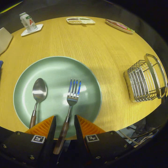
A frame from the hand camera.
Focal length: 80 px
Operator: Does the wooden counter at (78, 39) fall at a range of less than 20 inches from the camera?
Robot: Yes.
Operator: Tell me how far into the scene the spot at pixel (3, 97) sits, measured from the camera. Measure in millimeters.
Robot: Around 143 millimeters.
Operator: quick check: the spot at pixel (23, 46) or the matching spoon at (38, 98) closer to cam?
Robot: The matching spoon at (38, 98).
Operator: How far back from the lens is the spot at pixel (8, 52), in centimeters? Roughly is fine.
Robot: Around 20 centimeters.
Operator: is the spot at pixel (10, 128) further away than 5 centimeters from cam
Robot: Yes.
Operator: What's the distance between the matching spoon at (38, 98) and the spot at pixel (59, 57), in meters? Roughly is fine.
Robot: Around 0.12 meters.
